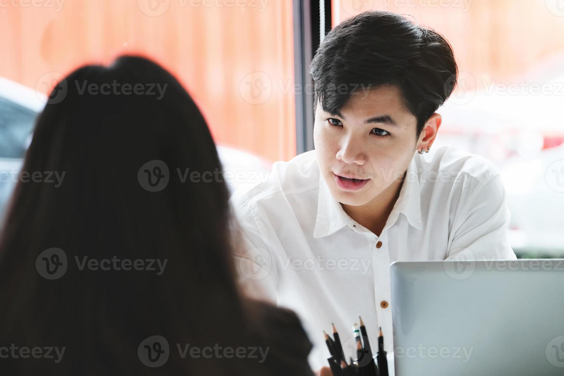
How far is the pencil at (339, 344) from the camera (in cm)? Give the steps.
Edge pixels: (332, 323), (342, 361)
Physical span across the view ≈ 4.6 cm
Apparent span = √((342 − 332)² + (361 − 323)²) = 39 px
Focal length ≈ 1410 px
Depth = focal length × physical span ÷ apparent span = 1410 × 4.6 ÷ 39 = 166.3 cm
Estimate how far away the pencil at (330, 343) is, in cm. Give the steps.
Edge pixels: (325, 331), (335, 358)
Physical span across the view ≈ 3.4 cm
Apparent span = √((335 − 325)² + (358 − 331)²) = 29 px
Depth = focal length × physical span ÷ apparent span = 1410 × 3.4 ÷ 29 = 165.3 cm
